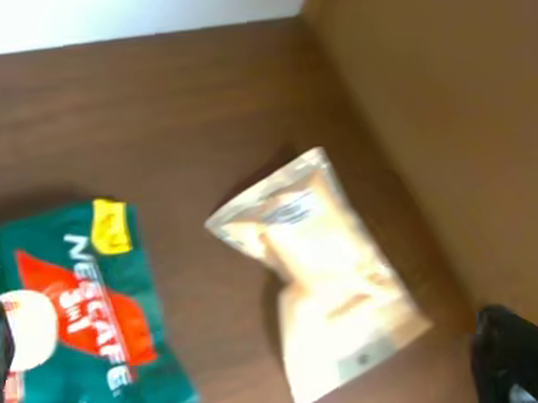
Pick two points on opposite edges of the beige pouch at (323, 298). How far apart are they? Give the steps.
Actual size ≈ 21.9 cm
Edges: (253, 186), (368, 371)
Apparent size = √((368 − 253)² + (371 − 186)²) = 218 px
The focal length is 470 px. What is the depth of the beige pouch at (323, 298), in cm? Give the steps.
Depth = focal length × actual size ÷ apparent size = 470 × 21.9 ÷ 218 = 47.2 cm
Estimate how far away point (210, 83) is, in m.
0.60
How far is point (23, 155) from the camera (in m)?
0.50
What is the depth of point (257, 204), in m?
0.50
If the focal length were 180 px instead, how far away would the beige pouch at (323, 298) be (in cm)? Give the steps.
Depth = focal length × actual size ÷ apparent size = 180 × 21.9 ÷ 218 = 18.1 cm
